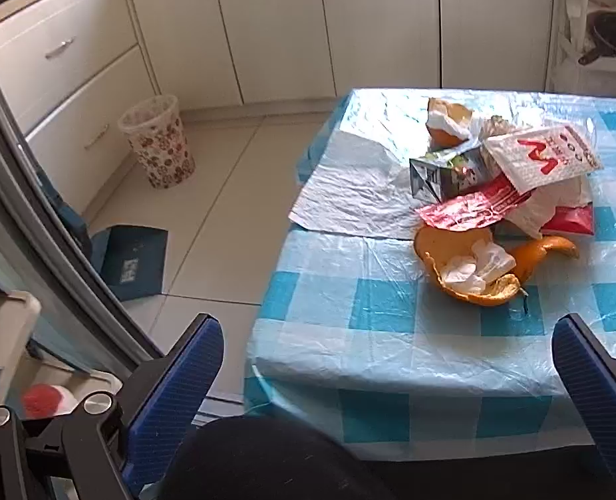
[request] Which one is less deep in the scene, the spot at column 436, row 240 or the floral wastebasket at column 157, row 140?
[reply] The spot at column 436, row 240 is closer to the camera.
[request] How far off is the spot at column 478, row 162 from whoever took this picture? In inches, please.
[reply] 15.6 inches or so.
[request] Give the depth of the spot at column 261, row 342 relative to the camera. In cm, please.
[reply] Looks like 35.1 centimetres.
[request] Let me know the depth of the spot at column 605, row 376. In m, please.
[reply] 0.072 metres from the camera.
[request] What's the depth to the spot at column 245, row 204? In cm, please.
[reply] Its depth is about 120.7 centimetres.
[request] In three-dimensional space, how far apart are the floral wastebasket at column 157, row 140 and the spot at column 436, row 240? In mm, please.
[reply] roughly 1109 millimetres
